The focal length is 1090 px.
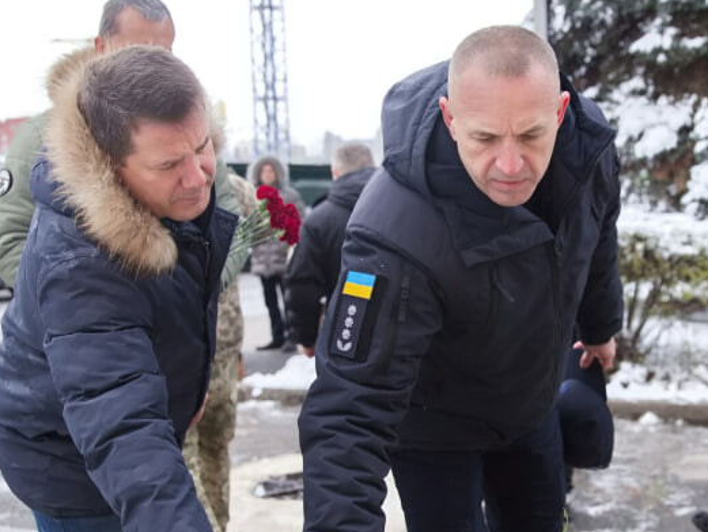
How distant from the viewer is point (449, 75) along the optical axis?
253 cm

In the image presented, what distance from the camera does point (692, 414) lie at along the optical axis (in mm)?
7617

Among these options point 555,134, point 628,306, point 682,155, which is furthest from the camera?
point 682,155

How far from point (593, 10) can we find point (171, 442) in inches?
398

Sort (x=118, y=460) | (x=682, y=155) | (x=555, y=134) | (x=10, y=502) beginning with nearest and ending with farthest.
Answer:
1. (x=118, y=460)
2. (x=555, y=134)
3. (x=10, y=502)
4. (x=682, y=155)

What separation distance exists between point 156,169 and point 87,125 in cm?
19

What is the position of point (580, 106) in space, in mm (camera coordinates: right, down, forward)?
(571, -399, 2704)

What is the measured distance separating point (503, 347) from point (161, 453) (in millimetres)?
890

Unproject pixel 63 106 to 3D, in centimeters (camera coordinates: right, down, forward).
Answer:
(-61, -33, 242)

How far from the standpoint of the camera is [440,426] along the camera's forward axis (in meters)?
2.68

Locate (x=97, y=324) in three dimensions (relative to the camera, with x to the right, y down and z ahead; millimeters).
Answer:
(-492, 116, 2194)

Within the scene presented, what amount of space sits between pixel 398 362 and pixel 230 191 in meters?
1.68

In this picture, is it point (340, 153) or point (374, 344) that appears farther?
point (340, 153)

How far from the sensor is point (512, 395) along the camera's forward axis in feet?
8.68

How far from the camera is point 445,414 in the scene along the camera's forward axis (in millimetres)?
2673

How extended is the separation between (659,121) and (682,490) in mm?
5756

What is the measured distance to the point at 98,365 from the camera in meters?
2.13

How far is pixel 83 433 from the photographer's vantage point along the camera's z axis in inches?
81.7

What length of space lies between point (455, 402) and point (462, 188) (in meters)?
0.55

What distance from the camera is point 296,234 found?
22.0 feet

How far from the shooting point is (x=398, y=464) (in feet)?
9.06

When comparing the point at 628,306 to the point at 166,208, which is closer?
the point at 166,208

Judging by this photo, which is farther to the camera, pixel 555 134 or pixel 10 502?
pixel 10 502
